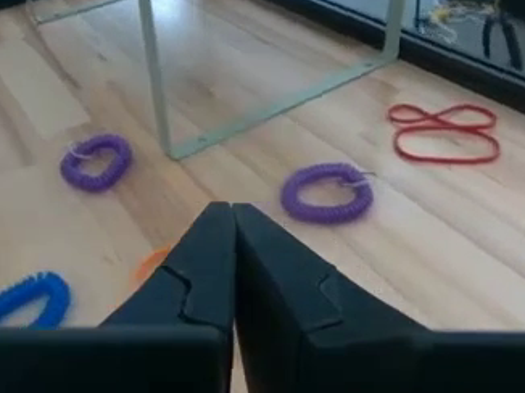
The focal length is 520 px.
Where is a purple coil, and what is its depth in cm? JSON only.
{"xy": [316, 213], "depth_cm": 30.0}
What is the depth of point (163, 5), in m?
0.600
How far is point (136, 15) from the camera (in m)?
0.586
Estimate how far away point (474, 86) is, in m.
0.394
